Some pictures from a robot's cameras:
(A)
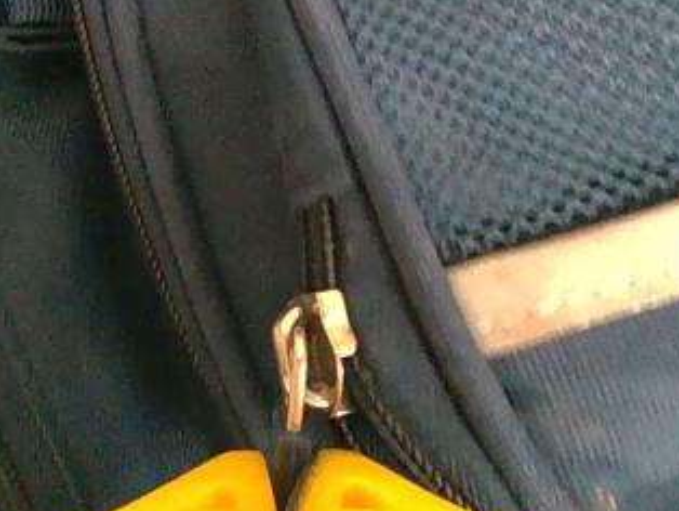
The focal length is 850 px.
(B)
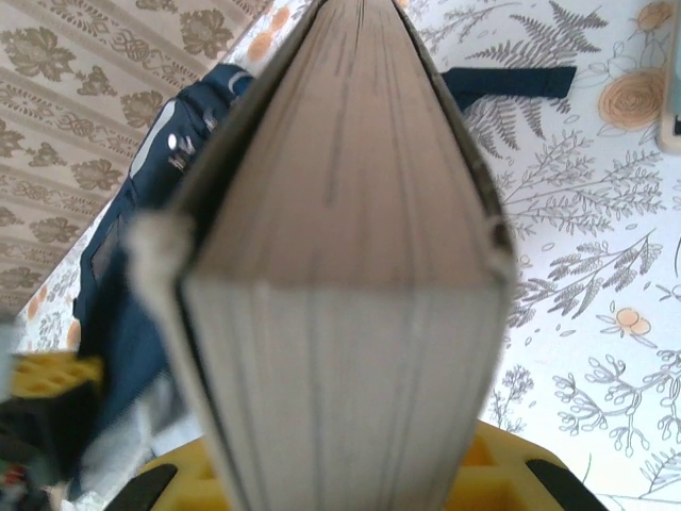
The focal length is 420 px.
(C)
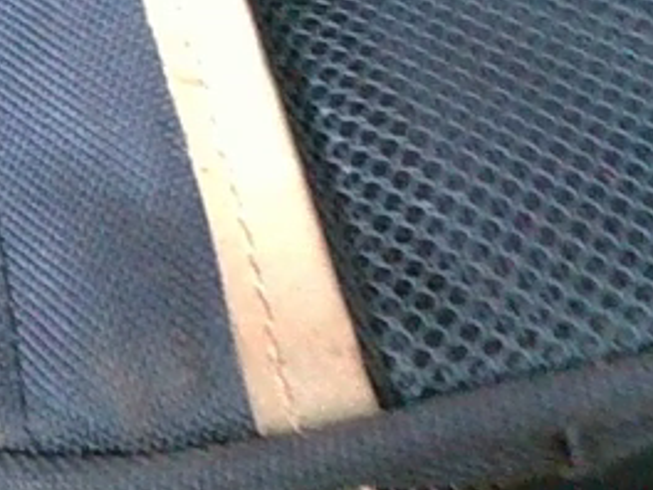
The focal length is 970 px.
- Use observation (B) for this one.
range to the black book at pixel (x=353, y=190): 5.6cm.
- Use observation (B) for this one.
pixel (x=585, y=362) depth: 24.6cm.
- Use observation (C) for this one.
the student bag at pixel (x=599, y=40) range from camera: 8.3cm.
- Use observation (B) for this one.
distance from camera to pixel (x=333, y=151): 6.1cm.
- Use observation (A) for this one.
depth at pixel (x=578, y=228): 10.1cm.
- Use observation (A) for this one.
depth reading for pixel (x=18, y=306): 13.3cm.
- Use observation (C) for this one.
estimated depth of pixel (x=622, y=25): 8.4cm.
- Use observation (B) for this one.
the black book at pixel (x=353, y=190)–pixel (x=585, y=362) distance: 25.0cm.
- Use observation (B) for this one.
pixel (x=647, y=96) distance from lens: 25.7cm.
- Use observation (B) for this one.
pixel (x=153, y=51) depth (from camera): 53.5cm.
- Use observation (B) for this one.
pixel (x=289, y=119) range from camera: 6.5cm.
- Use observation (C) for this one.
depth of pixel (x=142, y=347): 8.5cm.
